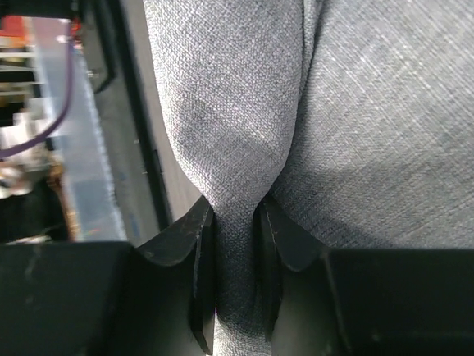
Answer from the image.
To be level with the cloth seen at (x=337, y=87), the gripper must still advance 0.6 centimeters.
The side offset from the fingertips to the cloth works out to 3.3 centimeters right.
